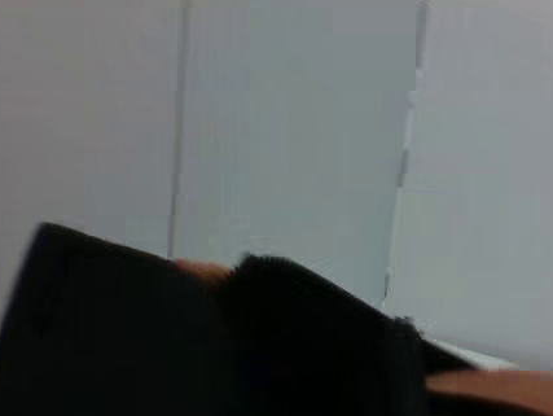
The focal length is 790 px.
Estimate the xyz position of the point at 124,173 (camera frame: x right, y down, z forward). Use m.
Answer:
(-0.102, -0.024, 0.526)

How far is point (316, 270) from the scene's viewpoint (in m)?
0.80

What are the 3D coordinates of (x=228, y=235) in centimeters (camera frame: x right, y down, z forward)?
(-4.0, 2.2, 64.9)

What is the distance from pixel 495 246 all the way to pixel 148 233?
456 mm

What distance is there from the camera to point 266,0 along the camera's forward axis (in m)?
0.63

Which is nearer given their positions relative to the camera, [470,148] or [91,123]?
[91,123]

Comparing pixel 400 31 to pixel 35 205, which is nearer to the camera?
pixel 35 205

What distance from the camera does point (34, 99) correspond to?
45.0cm

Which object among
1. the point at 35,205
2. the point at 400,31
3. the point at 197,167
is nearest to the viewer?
the point at 35,205

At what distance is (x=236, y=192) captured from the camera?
2.121 feet

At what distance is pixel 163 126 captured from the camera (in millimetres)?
551

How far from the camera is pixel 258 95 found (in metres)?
0.65

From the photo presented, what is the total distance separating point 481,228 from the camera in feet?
2.89

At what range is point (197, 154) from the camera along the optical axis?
1.939ft

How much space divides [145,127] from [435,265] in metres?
0.48

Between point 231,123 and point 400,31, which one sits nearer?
point 231,123

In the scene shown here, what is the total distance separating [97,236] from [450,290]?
50.4 centimetres

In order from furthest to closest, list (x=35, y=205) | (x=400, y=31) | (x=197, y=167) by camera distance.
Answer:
(x=400, y=31), (x=197, y=167), (x=35, y=205)

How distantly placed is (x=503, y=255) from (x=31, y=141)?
0.58 metres

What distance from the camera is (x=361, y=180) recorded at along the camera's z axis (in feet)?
2.79

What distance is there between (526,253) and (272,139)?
343 millimetres

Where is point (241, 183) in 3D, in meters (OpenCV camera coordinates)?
(-0.029, -0.020, 0.649)

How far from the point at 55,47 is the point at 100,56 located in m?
0.04
